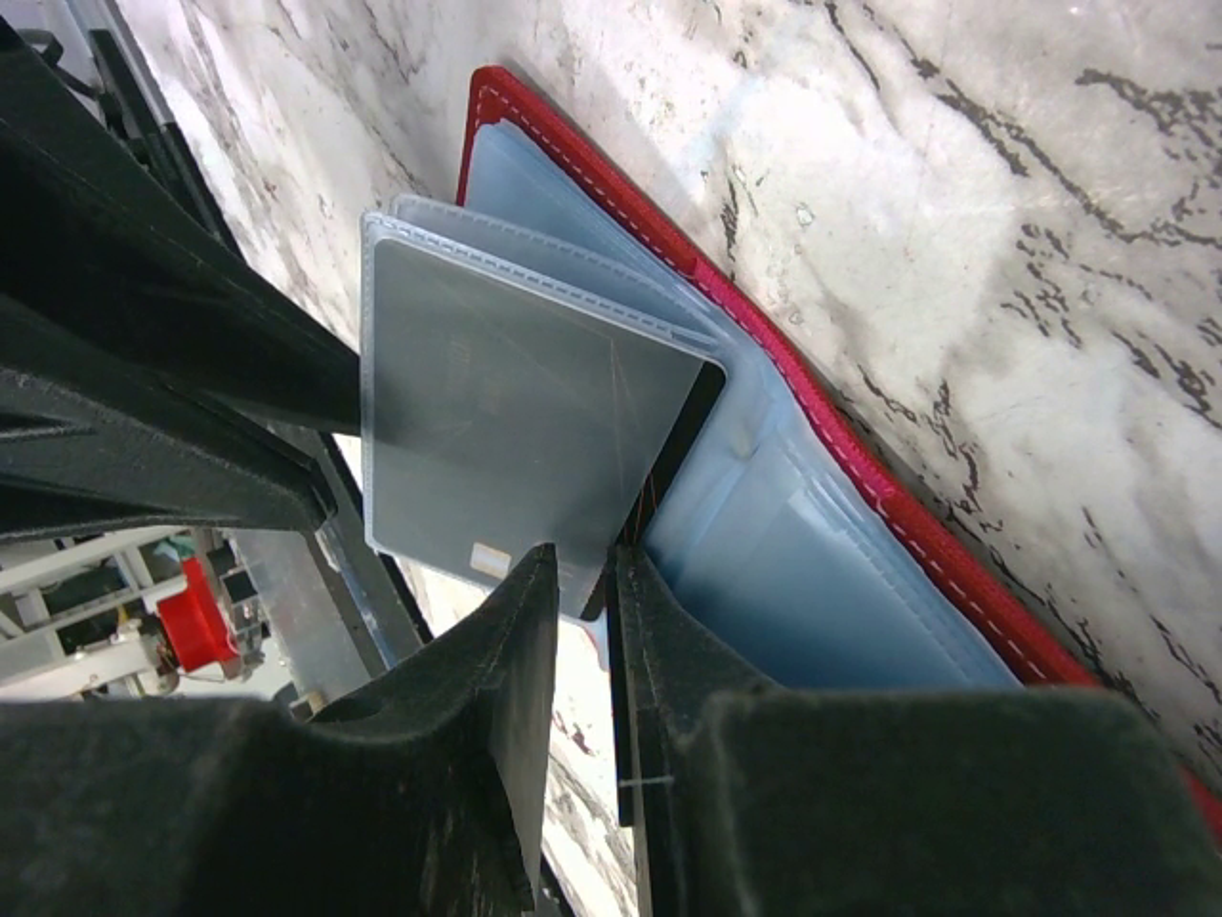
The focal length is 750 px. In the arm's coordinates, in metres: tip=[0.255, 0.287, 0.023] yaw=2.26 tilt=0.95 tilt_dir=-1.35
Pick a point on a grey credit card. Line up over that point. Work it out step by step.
Grey credit card: at (516, 381)
Spot straight below the gripper: (587, 562)
Error right in the picture: about 0.003 m
Error up in the picture: about 0.043 m
Picture right, in the arm's axes = (cos(yaw), sin(yaw)) = (cos(2.26), sin(2.26)) = (-0.636, 0.772)
Picture up, in the arm's axes = (-sin(yaw), cos(yaw)) = (-0.772, -0.636)
Move = error right * picture right + error up * picture up = 0.003 * (-0.636, 0.772) + 0.043 * (-0.772, -0.636) = (-0.035, -0.025) m
Goal = tip + move = (0.255, 0.287) + (-0.035, -0.025) = (0.220, 0.262) m
Distance to move = sqrt((-0.035)^2 + (-0.025)^2) = 0.043 m
Lined up before the move (within 0.02 m)? 0.043 >= 0.02, so no
